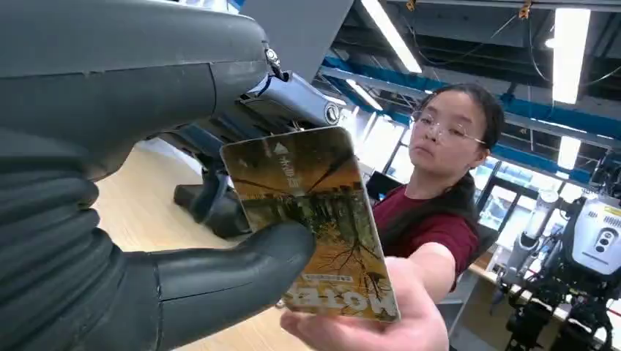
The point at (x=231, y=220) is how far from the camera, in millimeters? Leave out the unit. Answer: 625
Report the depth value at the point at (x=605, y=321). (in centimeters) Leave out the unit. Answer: 155.9
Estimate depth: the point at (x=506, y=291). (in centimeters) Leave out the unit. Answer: 178.9
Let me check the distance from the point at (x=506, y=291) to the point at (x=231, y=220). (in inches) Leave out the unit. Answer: 71.3
